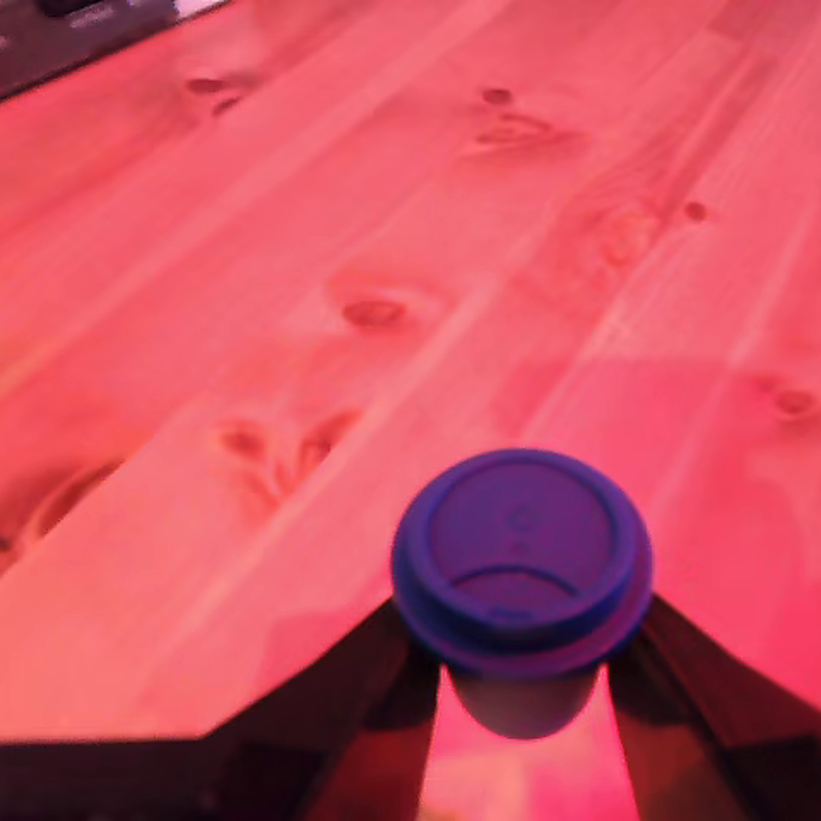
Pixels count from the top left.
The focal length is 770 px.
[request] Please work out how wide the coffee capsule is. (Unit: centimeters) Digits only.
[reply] 3.5
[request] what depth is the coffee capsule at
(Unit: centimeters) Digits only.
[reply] 10.1
